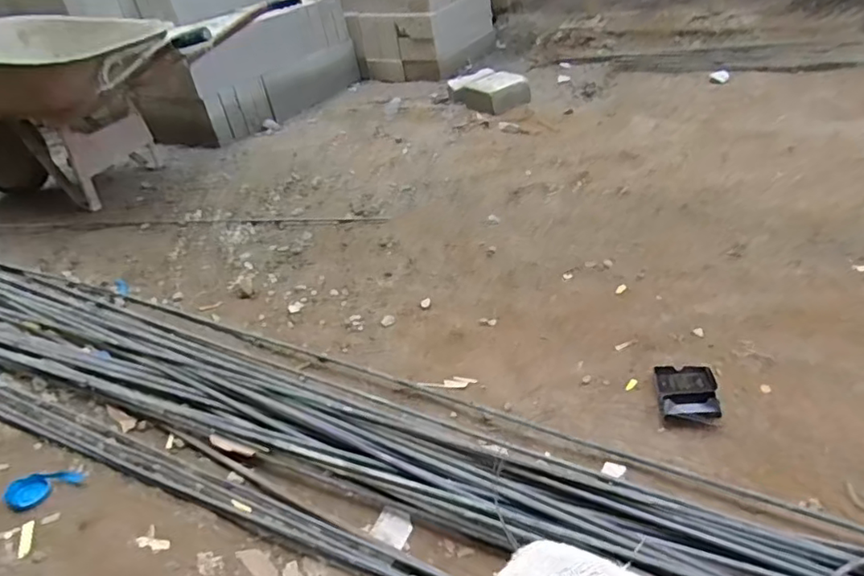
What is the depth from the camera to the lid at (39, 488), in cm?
93.3
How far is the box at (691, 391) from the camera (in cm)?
98.6
